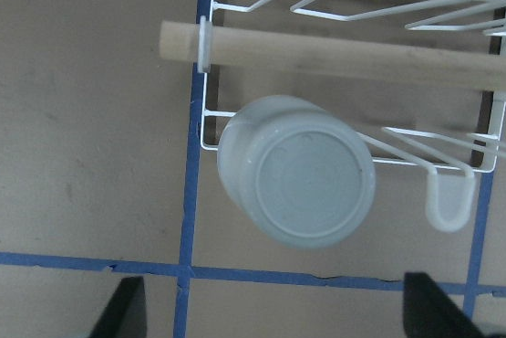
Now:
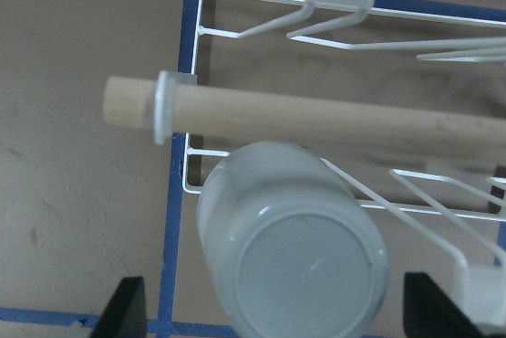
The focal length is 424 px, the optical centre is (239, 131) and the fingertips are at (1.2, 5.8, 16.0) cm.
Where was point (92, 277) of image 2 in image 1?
[121, 227]
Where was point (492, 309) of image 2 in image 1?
[456, 209]
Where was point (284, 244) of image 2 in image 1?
[293, 155]
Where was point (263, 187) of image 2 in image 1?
[275, 117]
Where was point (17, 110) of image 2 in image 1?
[54, 79]
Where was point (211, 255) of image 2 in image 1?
[233, 173]
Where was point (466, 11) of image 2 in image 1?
out of view
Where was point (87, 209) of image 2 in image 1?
[115, 166]
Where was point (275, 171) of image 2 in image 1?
[285, 105]
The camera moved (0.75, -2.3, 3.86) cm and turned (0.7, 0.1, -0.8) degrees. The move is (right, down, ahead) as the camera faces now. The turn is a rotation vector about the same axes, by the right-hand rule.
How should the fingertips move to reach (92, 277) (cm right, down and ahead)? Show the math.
Same point in image 1: (121, 227)
Lens distortion: small
Without the rotation = (121, 227) rotated by (-0.7, -0.1, 0.8) degrees = (118, 231)
Shift in y = 231 − 277 = -46 px
Pixels from centre = 231 − 131 = 100 px
Depth = (focal length × move down − pixels from centre × move ahead) / shift = (424 × (-2.3) − 100 × 3.86) / (-46) = (-975.2 − 386) / (-46) = -1361.2 / (-46) = 29.6 cm
Right of the camera = (x − centre x) × depth / focal length = (92 − 239) × 29.6 / 424 = -10.3 cm
Down from the camera = (y − centre y) × depth / focal length = (277 − 131) × 29.6 / 424 = 10.2 cm
From the fingertips = (right, down, depth) − fingertips = (-10.3, 10.2, 29.6) − (1.2, 5.8, 16.0) = (-11.5, 4.4, 13.6) cm
Between the fingers? no
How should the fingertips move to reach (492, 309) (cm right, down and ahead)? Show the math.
Same point in image 1: (456, 209)
Lens distortion: small
Without the rotation = (456, 209) rotated by (-0.7, -0.1, 0.8) degrees = (454, 217)
Shift in y = 217 − 309 = -92 px
Pixels from centre = 217 − 131 = 86 px
Depth = (focal length × move down − pixels from centre × move ahead) / shift = (424 × (-2.3) − 86 × 3.86) / (-92) = (-975.2 − 331.96) / (-92) = -1307.16 / (-92) = 14.2 cm
Right of the camera = (x − centre x) × depth / focal length = (492 − 239) × 14.2 / 424 = 8.5 cm
Down from the camera = (y − centre y) × depth / focal length = (309 − 131) × 14.2 / 424 = 6.0 cm
From the fingertips = (right, down, depth) − fingertips = (8.5, 6.0, 14.2) − (1.2, 5.8, 16.0) = (7.3, 0.2, -1.8) cm
Between the fingers? no
